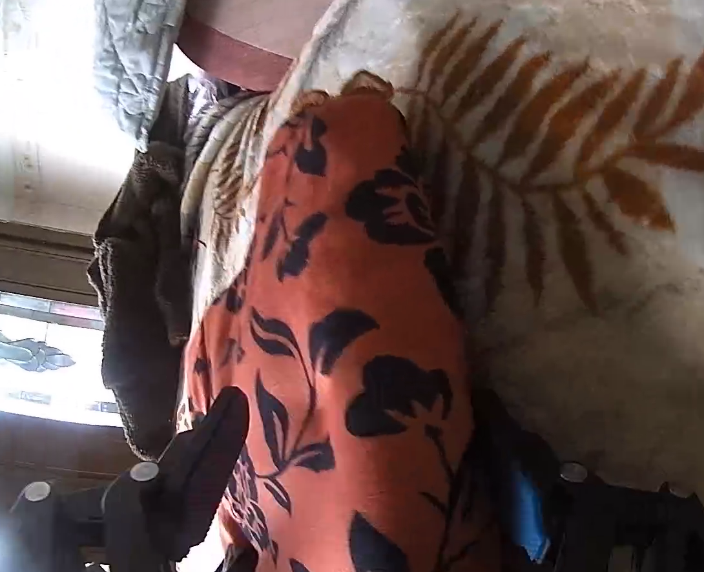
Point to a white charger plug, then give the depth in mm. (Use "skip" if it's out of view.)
skip

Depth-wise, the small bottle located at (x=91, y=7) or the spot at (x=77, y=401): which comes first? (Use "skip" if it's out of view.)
skip

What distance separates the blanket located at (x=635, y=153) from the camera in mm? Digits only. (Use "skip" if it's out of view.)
89

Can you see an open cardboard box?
No

